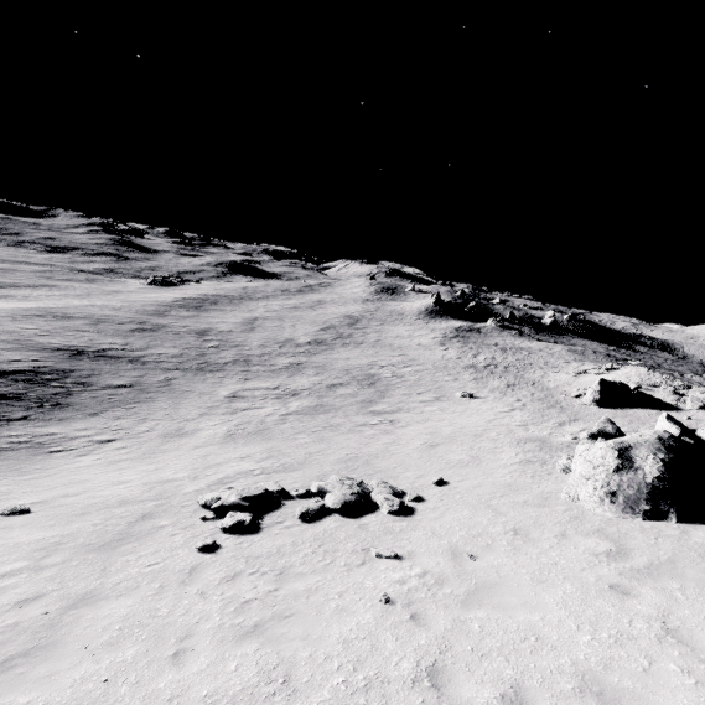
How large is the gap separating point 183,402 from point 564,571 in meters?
26.4

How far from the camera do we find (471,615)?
296 inches

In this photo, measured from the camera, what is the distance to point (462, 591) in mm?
8279

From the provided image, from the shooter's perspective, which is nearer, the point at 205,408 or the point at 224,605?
the point at 224,605

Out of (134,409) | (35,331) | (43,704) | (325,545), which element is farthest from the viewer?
(35,331)

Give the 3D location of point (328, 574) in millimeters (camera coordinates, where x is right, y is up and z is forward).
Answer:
(-545, -5064, 9131)

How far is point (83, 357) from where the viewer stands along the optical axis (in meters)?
34.5

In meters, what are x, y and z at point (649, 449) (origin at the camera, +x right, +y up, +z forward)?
(9.12, -2.98, 12.40)

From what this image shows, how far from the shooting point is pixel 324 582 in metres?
8.78

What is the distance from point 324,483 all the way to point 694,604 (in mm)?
9603

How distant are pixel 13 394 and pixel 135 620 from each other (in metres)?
23.8

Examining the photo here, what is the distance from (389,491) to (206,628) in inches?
299

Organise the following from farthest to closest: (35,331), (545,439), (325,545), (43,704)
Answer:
1. (35,331)
2. (545,439)
3. (325,545)
4. (43,704)

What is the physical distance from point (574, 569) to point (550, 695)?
3.89 m

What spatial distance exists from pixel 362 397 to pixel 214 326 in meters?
34.3

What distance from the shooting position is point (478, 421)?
2730 cm

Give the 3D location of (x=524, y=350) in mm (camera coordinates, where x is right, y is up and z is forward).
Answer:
(25847, 323, 60105)

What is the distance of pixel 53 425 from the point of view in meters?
21.9

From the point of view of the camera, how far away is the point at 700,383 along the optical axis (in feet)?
125

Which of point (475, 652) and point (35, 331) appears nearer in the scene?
point (475, 652)

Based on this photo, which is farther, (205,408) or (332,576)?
(205,408)

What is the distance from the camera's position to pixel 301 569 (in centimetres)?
939

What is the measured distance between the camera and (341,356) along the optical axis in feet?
166
